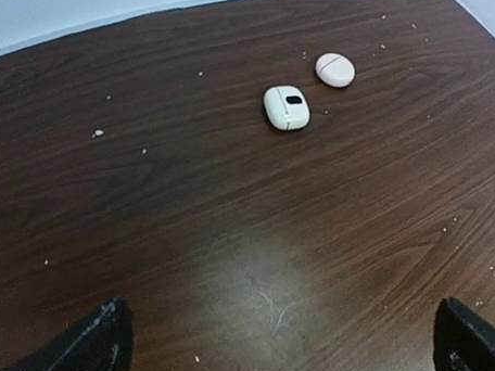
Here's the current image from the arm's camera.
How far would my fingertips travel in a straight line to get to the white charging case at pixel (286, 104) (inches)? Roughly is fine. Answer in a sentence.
From the end effector fingertips to the white charging case at pixel (286, 104) it is 12 inches.
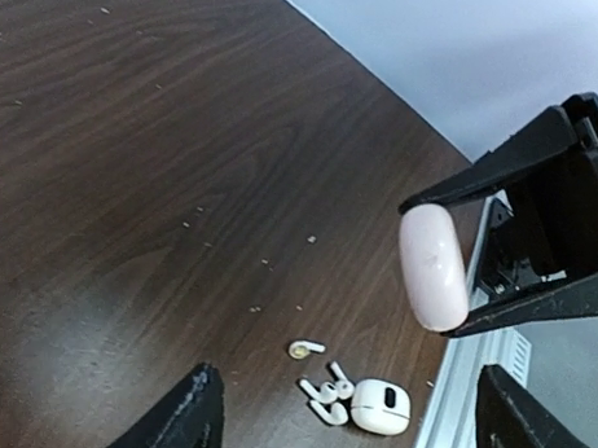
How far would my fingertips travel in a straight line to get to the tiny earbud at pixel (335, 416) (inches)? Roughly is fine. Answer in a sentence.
From the end effector fingertips to the tiny earbud at pixel (335, 416) it is 10 inches.
